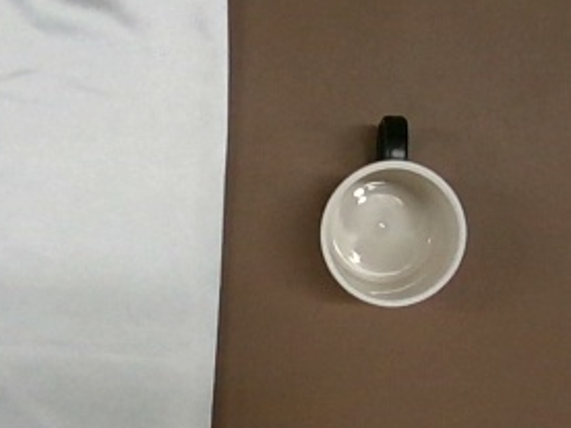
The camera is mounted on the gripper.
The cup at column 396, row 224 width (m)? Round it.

I'd estimate 0.10 m.

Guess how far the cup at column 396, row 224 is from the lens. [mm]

Approximately 587 mm.

